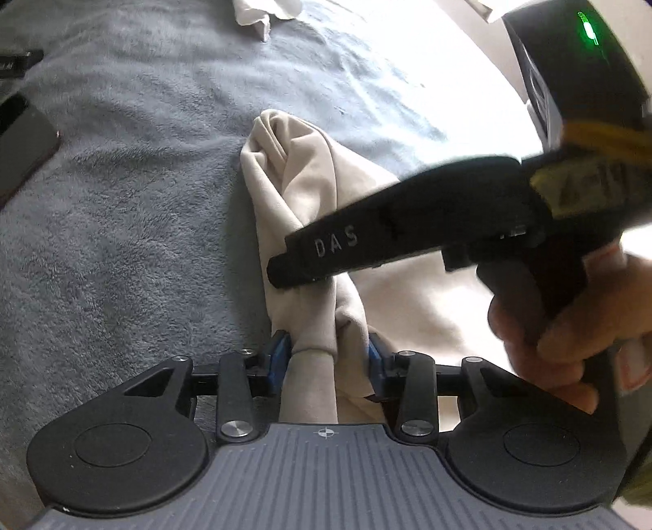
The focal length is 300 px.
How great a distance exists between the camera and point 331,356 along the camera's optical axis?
0.14 meters

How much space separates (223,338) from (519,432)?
0.16 m

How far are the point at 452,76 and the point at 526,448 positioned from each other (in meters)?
0.75

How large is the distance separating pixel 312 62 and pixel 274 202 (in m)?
0.25

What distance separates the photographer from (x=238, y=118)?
22.3 cm

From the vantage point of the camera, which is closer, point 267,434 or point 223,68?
point 267,434

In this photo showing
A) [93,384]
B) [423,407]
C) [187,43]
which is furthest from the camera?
[187,43]

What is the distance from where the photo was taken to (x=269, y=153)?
0.20 metres

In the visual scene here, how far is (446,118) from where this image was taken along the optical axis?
45.0 cm

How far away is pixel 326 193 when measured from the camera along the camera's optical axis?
0.621 ft

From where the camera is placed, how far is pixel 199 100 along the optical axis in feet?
0.68

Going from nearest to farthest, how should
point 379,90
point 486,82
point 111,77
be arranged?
point 111,77 → point 379,90 → point 486,82

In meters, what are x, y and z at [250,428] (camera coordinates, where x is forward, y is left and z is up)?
(0.062, 0.018, -0.036)

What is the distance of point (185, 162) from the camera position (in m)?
0.19

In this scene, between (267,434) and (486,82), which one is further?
(486,82)

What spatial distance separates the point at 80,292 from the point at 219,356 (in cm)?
9.1

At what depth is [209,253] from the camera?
0.598 feet

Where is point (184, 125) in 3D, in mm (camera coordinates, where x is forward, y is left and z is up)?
(193, 108, 108)

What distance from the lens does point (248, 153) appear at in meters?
0.20

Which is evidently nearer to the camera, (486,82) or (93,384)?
(93,384)

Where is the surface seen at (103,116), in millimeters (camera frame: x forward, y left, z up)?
(155, 162, 110)

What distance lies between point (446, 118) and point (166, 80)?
43.4 cm

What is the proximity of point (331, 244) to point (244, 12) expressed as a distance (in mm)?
356
